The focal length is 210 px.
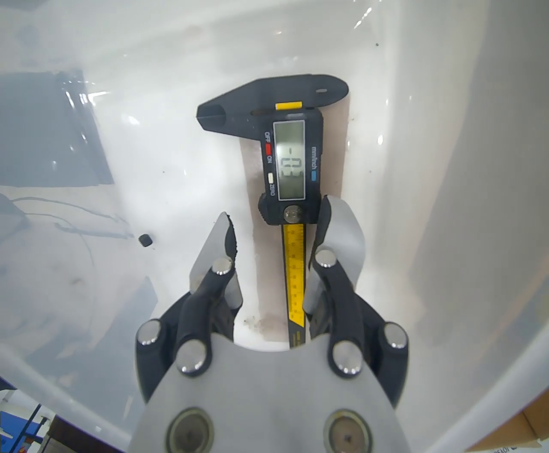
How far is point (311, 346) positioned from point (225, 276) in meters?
0.041

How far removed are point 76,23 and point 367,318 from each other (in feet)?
0.619

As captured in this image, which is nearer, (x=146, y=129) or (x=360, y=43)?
(x=360, y=43)

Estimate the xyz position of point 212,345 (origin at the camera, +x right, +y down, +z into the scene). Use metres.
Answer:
(-0.019, 0.039, 0.061)

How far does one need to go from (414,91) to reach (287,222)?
3.59 inches

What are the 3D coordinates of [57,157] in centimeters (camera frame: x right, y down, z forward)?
(-14.1, -3.9, 12.4)

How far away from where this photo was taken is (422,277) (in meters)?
0.152

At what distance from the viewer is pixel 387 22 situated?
0.276 ft

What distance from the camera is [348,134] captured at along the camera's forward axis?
0.108 m

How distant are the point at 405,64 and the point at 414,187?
0.064 metres

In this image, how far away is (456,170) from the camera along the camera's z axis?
11.2cm

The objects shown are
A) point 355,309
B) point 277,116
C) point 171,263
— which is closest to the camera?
point 355,309

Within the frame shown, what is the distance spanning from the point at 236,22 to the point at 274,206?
8.7 cm

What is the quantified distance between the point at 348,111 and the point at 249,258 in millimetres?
114

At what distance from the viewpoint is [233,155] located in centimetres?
11.7

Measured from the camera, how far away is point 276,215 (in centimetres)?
11.3

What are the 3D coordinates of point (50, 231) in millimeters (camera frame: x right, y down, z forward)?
(-183, 12, 156)

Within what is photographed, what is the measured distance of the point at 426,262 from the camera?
14.5 centimetres

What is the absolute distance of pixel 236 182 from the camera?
125 mm

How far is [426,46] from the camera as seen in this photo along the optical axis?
87 millimetres

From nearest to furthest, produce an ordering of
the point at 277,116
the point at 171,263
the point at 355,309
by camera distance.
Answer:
the point at 355,309 < the point at 277,116 < the point at 171,263

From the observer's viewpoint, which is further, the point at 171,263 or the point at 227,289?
the point at 171,263

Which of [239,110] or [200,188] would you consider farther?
[200,188]
